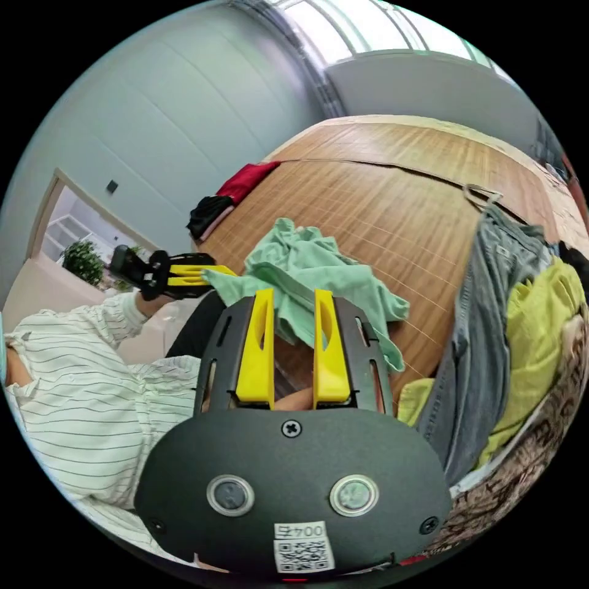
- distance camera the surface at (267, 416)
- 1.9 in
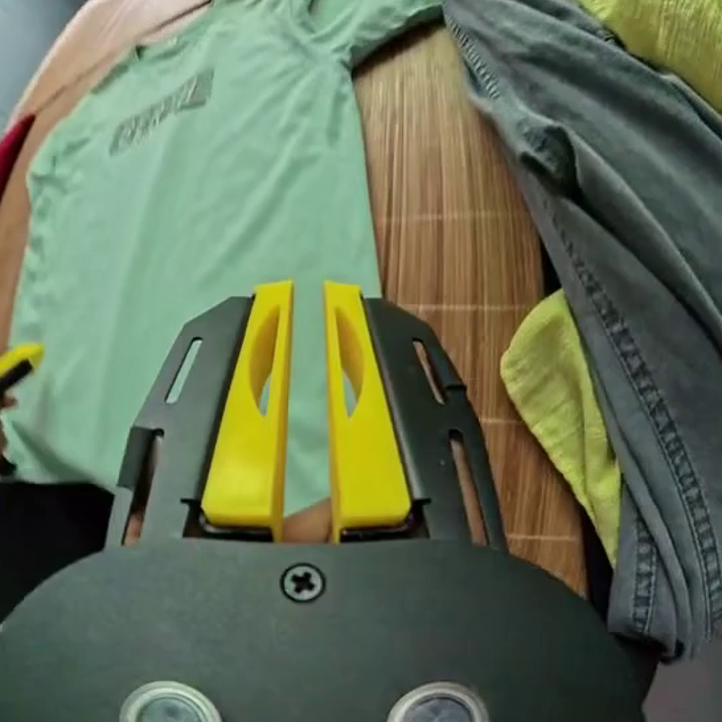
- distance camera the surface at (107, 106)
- 17.7 in
